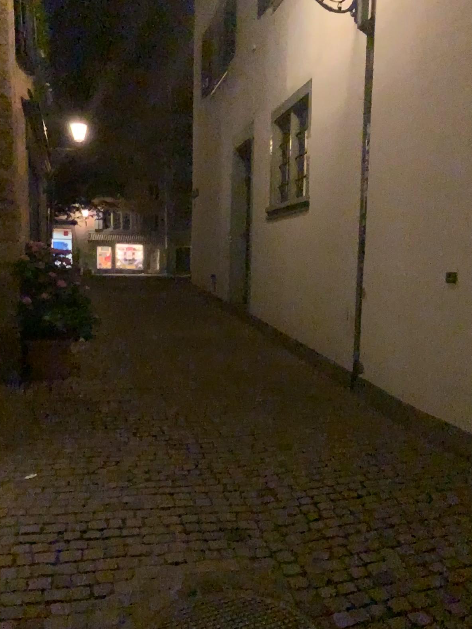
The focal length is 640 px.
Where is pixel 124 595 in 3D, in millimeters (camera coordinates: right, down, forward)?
(-477, 1199, 2712)

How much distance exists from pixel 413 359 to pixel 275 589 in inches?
97.4

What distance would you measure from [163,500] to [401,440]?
1.86 metres

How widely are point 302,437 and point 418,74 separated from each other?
9.26ft

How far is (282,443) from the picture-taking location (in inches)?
183

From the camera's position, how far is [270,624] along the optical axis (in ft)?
8.43

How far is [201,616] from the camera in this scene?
103 inches

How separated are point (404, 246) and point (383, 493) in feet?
6.55

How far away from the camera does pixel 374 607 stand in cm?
268

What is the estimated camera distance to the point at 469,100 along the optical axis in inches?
166

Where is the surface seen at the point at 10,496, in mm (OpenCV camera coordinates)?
(-1259, 1022, 3581)

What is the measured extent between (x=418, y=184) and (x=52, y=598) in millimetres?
3619

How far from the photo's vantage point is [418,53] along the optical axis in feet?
15.2

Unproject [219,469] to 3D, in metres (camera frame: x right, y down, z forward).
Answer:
(-0.11, 1.02, 4.16)

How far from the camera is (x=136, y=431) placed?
483 centimetres

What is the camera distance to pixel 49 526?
128 inches

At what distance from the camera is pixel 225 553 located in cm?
310
